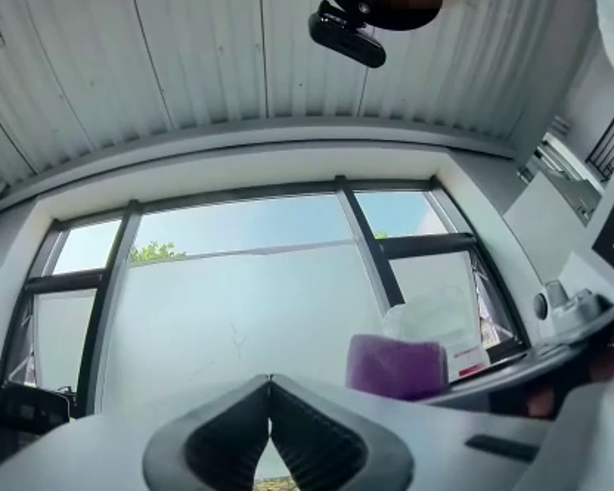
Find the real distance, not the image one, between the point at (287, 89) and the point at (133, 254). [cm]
Roughly 158.5 cm in a straight line.
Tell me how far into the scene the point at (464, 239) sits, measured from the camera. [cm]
Looks like 153.2 cm.
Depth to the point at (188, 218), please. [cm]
Close to 148.9 cm.
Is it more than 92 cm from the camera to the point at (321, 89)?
yes
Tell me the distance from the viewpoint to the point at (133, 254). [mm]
Approximately 1269 mm.
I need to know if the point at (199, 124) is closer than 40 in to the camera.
no
